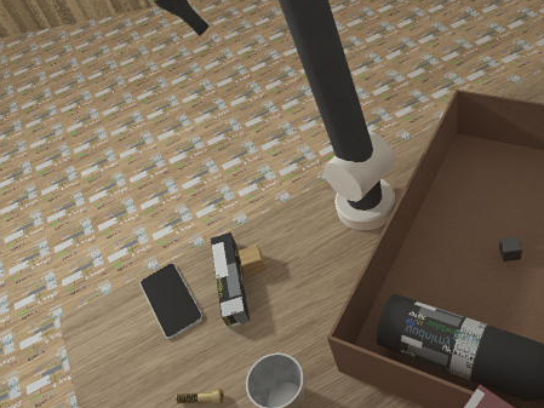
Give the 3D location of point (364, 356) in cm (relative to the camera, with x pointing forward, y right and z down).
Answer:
(81.3, 13.7, 22.5)

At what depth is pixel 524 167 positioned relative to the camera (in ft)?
3.590

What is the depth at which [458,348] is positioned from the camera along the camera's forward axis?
2.644 ft

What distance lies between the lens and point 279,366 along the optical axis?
89.7 cm

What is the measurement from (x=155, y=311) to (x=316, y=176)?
124.9 cm

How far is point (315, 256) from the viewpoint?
1.082m

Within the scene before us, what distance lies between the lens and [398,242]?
39.91 inches

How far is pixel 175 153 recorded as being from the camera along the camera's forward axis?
2.516 m

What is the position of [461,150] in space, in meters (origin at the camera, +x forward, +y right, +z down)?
(1.164, 0.404, -0.114)

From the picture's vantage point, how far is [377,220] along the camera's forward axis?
1.069 metres

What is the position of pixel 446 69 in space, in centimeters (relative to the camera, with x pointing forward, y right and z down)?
(245.7, 78.6, -60.4)

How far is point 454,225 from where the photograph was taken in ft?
3.427

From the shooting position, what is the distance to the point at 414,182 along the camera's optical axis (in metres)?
1.011
